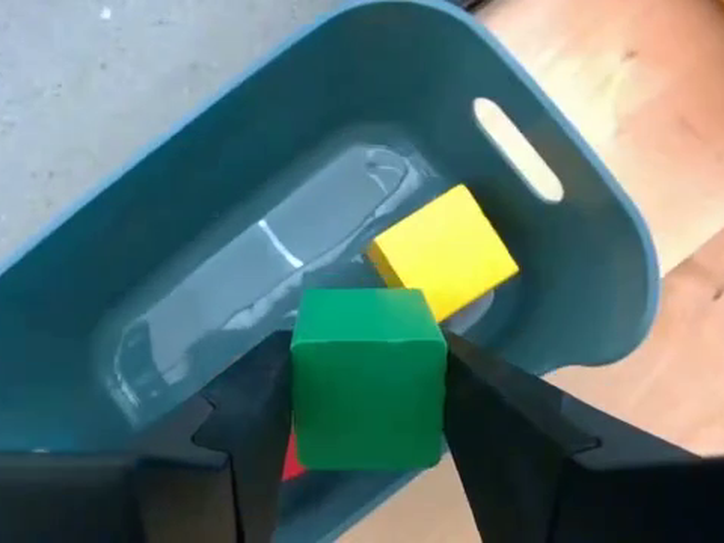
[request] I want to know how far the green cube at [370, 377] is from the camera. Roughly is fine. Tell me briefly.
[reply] Looks like 9 cm.
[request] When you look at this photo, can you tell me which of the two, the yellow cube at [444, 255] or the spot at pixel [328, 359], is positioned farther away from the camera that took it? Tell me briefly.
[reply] The yellow cube at [444, 255], it's more distant.
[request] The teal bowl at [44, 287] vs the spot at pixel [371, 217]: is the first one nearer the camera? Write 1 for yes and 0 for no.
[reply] 1
